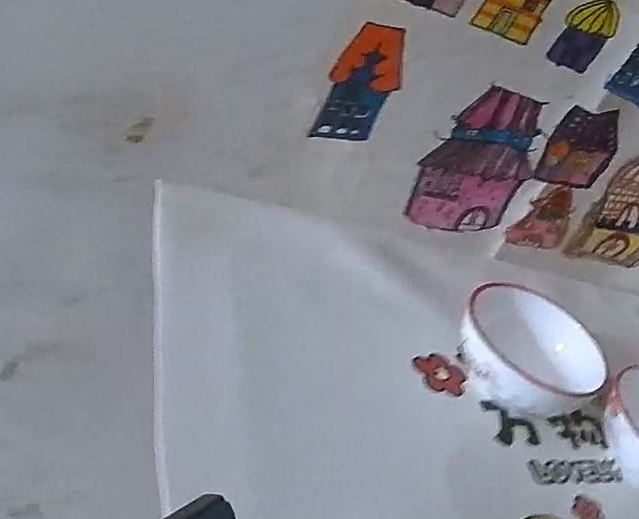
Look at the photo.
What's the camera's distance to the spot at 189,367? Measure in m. 0.301 metres
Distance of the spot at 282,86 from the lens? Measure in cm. 39.1 centimetres
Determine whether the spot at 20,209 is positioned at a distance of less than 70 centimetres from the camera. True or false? true
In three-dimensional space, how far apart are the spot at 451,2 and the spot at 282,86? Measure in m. 0.110 metres
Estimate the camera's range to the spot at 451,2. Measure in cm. 37.1 centimetres
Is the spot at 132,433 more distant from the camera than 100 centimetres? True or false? false
